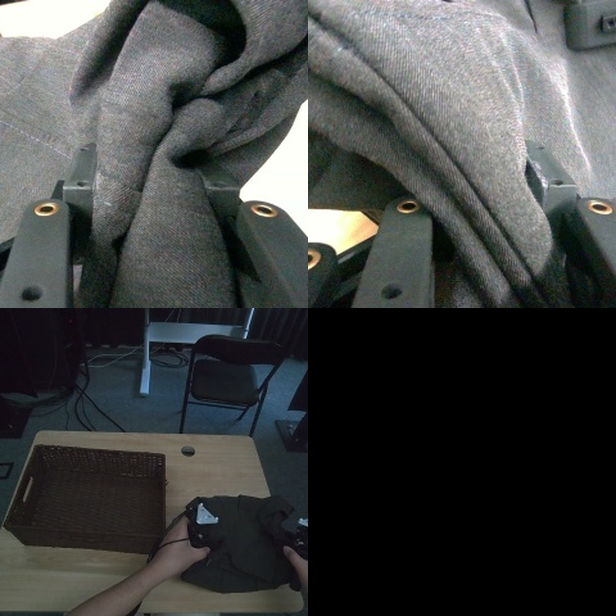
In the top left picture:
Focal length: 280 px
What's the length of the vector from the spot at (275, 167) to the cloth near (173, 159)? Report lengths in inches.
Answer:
~6.4 inches
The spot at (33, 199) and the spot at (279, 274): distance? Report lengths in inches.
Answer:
~3.1 inches
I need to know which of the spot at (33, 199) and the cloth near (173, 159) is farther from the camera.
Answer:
the spot at (33, 199)
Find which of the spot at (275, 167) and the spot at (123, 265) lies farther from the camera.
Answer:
the spot at (275, 167)
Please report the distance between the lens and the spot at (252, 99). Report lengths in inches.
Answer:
~3.1 inches
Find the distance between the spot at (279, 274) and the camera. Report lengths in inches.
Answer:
~2.2 inches
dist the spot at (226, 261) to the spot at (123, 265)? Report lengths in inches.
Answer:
~1.0 inches
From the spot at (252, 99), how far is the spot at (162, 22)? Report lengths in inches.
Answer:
~1.2 inches
